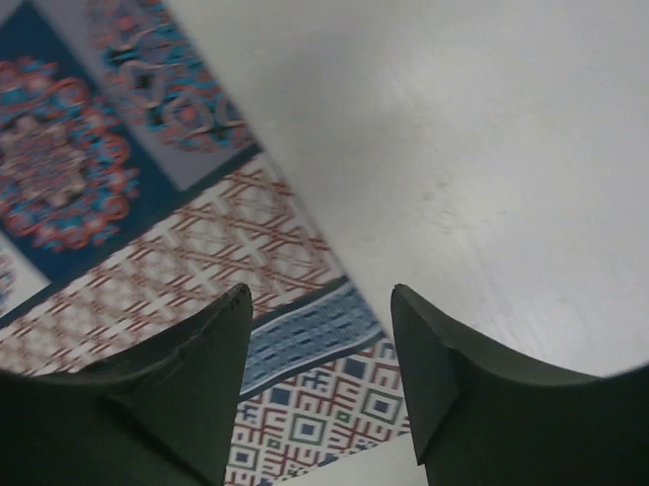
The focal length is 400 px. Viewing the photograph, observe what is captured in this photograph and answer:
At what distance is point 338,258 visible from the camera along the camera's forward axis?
0.233 metres

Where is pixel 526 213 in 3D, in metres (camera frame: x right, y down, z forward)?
(0.110, -0.018, 0.216)

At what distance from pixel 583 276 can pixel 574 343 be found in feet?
0.155

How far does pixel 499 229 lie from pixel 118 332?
0.251 meters

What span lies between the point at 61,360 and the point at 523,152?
0.328 meters

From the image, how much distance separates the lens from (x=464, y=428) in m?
0.071

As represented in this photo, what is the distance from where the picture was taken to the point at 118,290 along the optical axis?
0.824ft

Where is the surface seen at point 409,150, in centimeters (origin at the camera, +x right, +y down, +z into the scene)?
(4.4, -5.0, 20.7)

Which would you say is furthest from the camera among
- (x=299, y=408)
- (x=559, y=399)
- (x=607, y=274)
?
(x=299, y=408)

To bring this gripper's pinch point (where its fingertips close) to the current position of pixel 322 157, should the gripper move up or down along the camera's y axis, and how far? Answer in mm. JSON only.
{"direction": "up", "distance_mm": 65}

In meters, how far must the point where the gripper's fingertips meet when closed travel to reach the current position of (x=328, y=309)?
0.099

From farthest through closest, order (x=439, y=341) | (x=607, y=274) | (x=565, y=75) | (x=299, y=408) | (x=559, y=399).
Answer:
(x=299, y=408), (x=607, y=274), (x=565, y=75), (x=439, y=341), (x=559, y=399)

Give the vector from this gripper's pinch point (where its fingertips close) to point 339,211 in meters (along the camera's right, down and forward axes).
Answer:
(0.009, -0.037, 0.072)

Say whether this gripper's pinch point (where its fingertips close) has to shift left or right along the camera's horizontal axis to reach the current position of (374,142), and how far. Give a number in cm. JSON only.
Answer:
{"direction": "right", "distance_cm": 2.7}

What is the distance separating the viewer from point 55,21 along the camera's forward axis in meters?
0.194

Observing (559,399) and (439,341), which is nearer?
(559,399)

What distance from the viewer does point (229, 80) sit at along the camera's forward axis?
19.9 cm

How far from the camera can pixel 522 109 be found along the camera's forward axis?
196 mm

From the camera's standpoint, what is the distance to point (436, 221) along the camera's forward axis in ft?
0.724

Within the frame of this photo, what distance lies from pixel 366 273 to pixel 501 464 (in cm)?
17.3

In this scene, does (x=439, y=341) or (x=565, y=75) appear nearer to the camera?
(x=439, y=341)

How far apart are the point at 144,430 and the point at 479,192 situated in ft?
0.647

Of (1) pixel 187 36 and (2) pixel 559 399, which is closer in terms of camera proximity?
(2) pixel 559 399

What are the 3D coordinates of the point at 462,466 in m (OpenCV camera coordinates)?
(0.027, 0.043, 0.077)

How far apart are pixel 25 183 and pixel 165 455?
227mm

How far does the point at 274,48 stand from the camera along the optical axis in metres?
0.192

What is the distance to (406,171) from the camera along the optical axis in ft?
0.692
